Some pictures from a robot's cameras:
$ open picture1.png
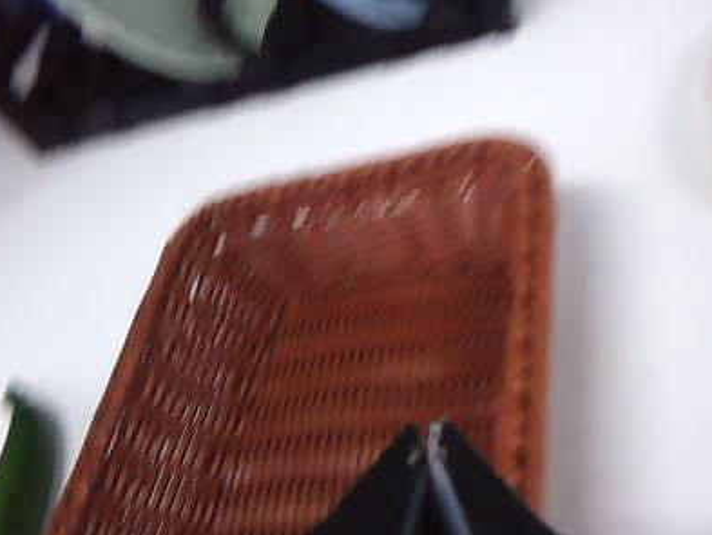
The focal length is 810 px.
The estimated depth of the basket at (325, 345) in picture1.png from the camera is 15.3 inches.
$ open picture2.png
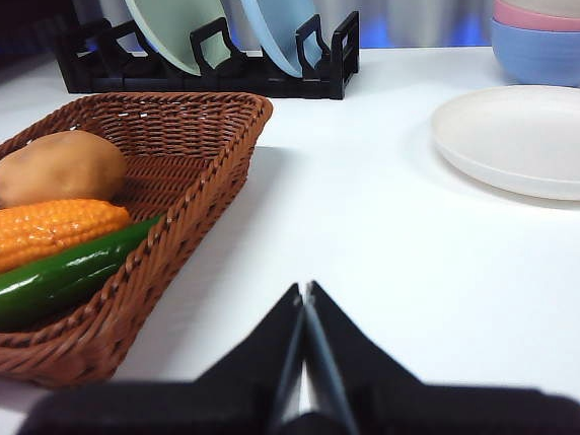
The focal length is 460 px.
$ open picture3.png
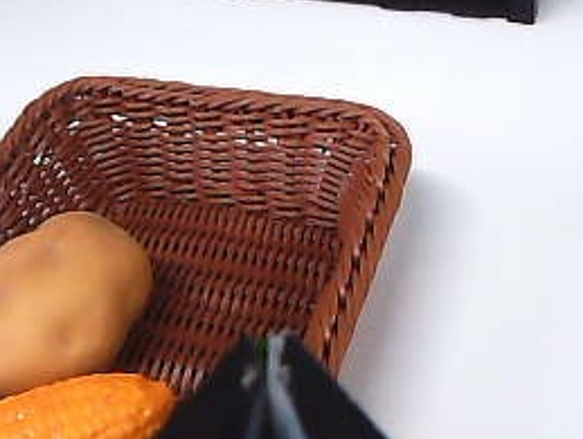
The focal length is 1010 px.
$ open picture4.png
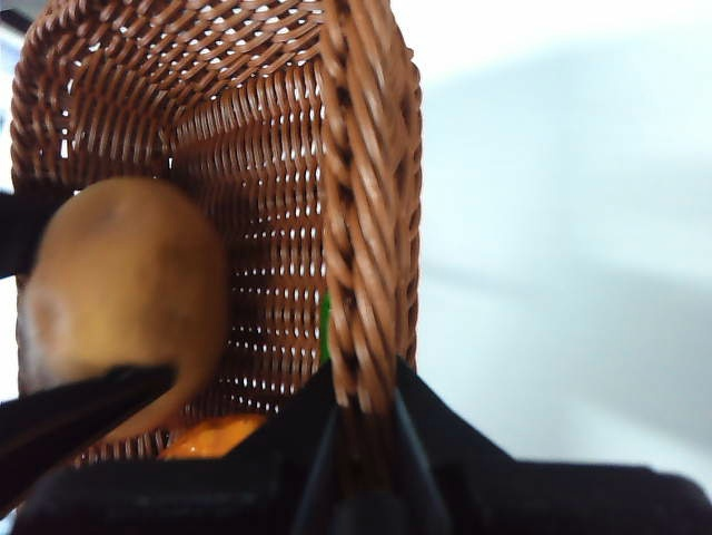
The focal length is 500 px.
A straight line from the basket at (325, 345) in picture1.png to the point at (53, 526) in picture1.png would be 5.3 inches long.
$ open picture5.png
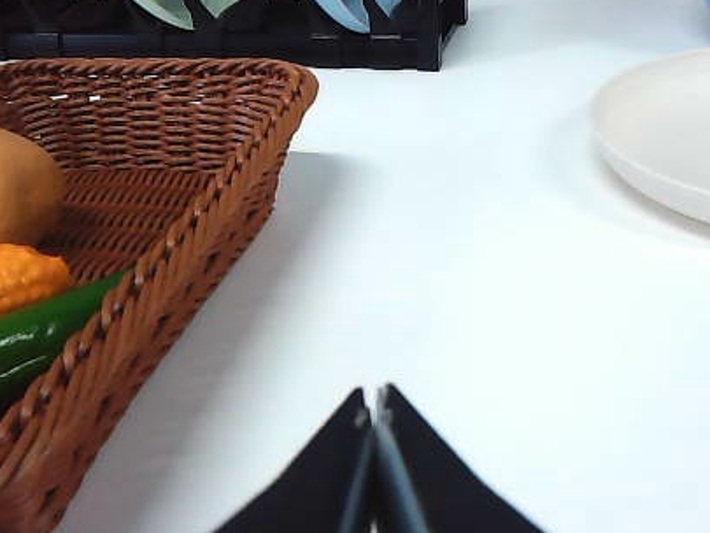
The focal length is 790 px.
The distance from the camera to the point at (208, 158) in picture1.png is 22.2 inches.
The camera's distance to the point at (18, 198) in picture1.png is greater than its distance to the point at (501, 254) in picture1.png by 10.6 inches.
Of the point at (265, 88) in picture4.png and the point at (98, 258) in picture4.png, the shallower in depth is the point at (98, 258) in picture4.png.
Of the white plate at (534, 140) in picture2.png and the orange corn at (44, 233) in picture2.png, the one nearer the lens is the orange corn.
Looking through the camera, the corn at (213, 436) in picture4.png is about 8.0 inches away.
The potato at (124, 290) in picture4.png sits 7.1 inches from the camera.
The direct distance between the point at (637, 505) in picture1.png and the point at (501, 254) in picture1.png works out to 5.2 inches.
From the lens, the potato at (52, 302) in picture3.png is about 15.4 inches away.
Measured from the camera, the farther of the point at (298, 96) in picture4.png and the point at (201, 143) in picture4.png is the point at (201, 143) in picture4.png.
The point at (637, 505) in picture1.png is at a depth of 11.3 inches.
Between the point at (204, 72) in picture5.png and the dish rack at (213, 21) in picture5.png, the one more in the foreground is the point at (204, 72) in picture5.png.
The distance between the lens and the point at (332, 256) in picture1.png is 15.8 inches.
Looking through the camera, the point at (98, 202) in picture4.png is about 7.5 inches away.
